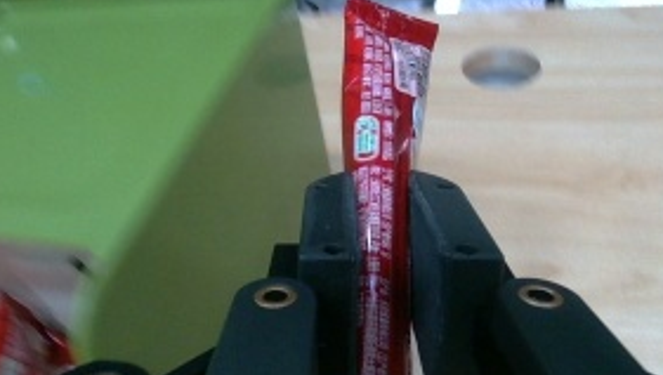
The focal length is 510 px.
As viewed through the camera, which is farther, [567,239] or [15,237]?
[567,239]

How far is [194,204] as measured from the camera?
119mm

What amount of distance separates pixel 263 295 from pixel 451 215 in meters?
0.034

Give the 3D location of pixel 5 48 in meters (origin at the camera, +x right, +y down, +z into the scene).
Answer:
(-0.115, -0.049, 0.179)

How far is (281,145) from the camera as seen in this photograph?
6.71 inches

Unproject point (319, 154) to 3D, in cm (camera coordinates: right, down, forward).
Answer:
(-0.5, -1.3, 20.9)

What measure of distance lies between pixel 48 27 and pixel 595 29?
338mm

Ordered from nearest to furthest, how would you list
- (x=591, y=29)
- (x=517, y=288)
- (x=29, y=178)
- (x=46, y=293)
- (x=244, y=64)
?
(x=517, y=288) → (x=29, y=178) → (x=244, y=64) → (x=46, y=293) → (x=591, y=29)

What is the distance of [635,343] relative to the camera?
19.5cm

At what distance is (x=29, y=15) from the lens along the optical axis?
0.197 meters

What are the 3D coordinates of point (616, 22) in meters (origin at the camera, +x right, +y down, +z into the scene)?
(0.200, -0.115, 0.360)

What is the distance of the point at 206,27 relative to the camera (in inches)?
6.43

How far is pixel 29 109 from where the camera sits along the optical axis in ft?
0.469

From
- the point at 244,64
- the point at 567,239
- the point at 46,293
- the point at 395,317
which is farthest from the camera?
the point at 567,239

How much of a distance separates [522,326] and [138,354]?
0.243 ft

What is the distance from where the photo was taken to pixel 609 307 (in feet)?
0.678

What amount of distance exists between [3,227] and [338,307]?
0.076 metres

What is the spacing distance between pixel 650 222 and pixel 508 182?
65 millimetres

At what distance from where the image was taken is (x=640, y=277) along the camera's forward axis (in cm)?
21.5

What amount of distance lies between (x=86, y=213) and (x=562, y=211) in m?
0.216

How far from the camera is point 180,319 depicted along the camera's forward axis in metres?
0.109

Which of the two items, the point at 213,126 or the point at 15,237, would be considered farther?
the point at 213,126
